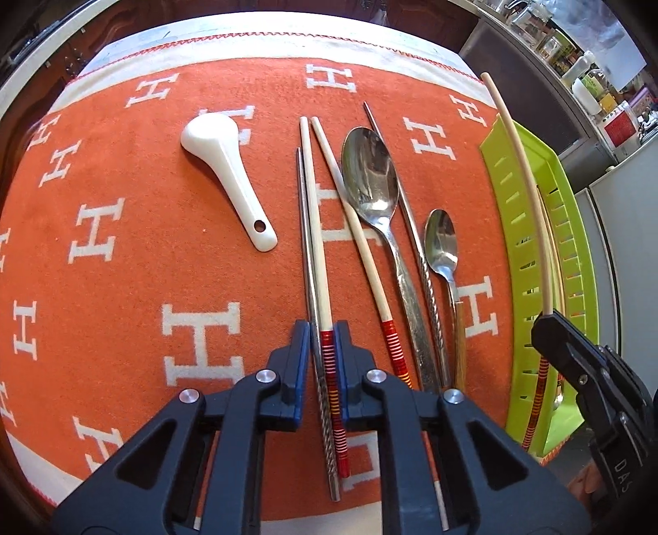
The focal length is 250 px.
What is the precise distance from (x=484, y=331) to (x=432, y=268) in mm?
65

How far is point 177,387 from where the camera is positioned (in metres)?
0.107

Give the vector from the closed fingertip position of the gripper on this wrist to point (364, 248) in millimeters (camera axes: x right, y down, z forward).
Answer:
(25, -41, 16)

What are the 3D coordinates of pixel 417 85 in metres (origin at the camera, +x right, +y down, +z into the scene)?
(0.109, -0.197, 0.225)

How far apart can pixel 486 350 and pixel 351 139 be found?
173 millimetres

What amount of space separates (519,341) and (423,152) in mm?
174

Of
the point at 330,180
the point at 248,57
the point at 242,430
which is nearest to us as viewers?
the point at 242,430

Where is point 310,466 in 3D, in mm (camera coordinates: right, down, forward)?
(-7, 117, 107)

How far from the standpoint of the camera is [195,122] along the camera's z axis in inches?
5.61

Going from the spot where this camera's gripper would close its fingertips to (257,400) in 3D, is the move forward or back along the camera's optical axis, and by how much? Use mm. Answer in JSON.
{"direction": "back", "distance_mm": 63}

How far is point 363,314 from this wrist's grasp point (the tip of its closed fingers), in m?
0.025

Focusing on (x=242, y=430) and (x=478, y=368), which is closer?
(x=242, y=430)

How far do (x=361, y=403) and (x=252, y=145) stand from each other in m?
0.164

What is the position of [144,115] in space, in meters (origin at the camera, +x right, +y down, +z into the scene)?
(-0.153, -0.123, 0.152)

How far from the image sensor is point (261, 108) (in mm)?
170

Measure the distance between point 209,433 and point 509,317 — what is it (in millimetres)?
210

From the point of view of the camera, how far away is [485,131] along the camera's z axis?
0.229m

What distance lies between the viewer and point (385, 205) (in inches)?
6.01

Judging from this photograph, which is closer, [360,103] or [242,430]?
[242,430]

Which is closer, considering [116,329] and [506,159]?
[116,329]

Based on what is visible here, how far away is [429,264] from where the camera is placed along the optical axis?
152mm

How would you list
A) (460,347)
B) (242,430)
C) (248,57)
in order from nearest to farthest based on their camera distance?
1. (242,430)
2. (460,347)
3. (248,57)

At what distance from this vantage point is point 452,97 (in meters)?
0.235

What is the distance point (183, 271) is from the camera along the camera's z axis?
0.127 meters

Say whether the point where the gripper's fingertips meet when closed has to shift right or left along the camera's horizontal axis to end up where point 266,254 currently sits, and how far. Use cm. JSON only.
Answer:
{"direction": "left", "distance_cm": 3.1}

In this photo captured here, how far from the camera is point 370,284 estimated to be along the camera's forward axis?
14.3 centimetres

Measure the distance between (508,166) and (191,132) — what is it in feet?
0.844
